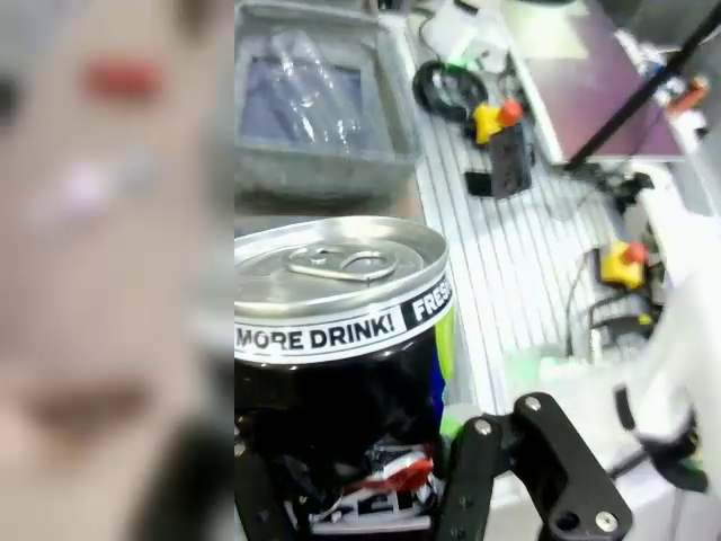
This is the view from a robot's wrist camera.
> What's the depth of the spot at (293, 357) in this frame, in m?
0.087 metres, roughly.
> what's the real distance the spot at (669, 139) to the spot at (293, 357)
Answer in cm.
roughly 102.1 centimetres
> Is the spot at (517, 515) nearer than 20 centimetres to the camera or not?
no
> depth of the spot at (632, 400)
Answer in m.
0.368 metres.
